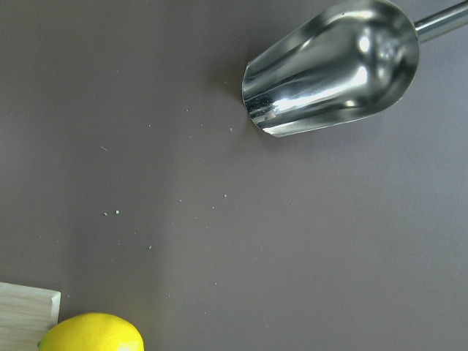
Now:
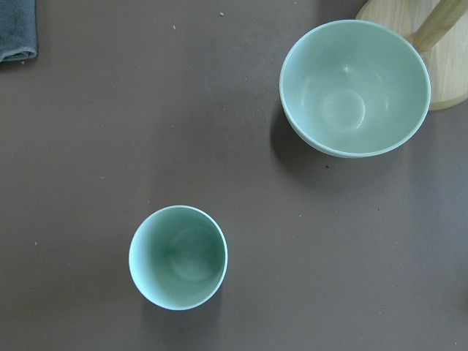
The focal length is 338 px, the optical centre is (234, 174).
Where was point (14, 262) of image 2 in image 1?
out of view
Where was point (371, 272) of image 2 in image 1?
[114, 28]
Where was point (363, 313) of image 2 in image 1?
[98, 69]
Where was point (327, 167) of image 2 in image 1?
out of view
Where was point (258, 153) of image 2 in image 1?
out of view
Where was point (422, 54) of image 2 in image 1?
out of view
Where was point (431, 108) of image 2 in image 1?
out of view
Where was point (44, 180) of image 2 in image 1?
out of view
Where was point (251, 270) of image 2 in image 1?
out of view
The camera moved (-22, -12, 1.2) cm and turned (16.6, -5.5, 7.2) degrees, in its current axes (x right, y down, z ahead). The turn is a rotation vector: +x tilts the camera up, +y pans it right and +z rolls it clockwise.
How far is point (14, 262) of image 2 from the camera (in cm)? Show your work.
In image 1: out of view, so can't triangulate
Depth by eye ≈ 34.5 cm
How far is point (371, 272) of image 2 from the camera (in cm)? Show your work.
In image 1: (114, 28)
Lens distortion: small
With the camera's turn undone = (114, 28) rotated by (-16.6, 5.5, -7.2) degrees = (147, 149)
Shift in x = 147 - 371 = -224 px
Pixels from centre = 147 - 234 = -87 px
Depth = (focal length × move right - pixels from centre × move ahead) / shift = (338 × (-22) - (-87) × 1.2) / (-224) = (-7436 - (-104.4)) / (-224) = -7331.6 / (-224) = 32.7 cm
